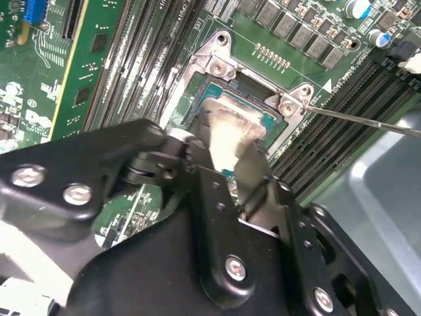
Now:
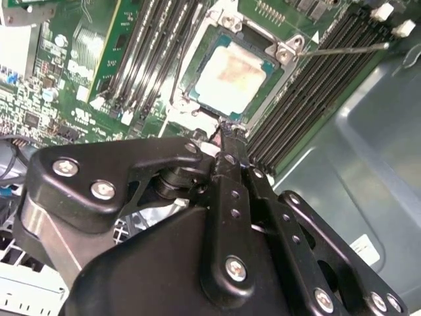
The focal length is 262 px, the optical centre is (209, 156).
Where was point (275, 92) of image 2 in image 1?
[277, 146]
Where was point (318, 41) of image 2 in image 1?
[330, 90]
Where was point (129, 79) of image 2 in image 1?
hidden
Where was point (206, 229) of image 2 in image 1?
on the gripper
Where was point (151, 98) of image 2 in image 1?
hidden
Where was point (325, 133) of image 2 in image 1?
[336, 192]
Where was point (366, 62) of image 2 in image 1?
[389, 115]
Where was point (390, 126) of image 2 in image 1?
out of view
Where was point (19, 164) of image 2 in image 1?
out of view
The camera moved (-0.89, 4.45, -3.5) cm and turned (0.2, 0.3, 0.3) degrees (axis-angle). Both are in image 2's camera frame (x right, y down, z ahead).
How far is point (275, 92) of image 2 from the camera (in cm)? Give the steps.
In image 1: (277, 146)
Lens distortion: small
With the camera's turn undone = (277, 146) rotated by (-0.2, -0.3, -0.3) degrees = (275, 147)
Disparity in y = 147 − 92 = 55 px
Pixels from centre = 147 − 156 = -9 px
Depth = (focal length × move down − pixels from centre × move ahead) ÷ disparity = (262 × 4.45 − (-9) × (-3.5)) ÷ 55 = (1165.9 − 31.5) ÷ 55 = 1134.4 ÷ 55 = 20.6 cm
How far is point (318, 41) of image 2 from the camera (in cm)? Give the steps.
In image 1: (330, 90)
Lens distortion: small
With the camera's turn undone = (330, 90) rotated by (-0.2, -0.3, -0.3) degrees = (328, 91)
Disparity in y = 91 − 41 = 50 px
Pixels from centre = 91 − 156 = -65 px
Depth = (focal length × move down − pixels from centre × move ahead) ÷ disparity = (262 × 4.45 − (-65) × (-3.5)) ÷ 50 = (1165.9 − 227.5) ÷ 50 = 938.4 ÷ 50 = 18.8 cm
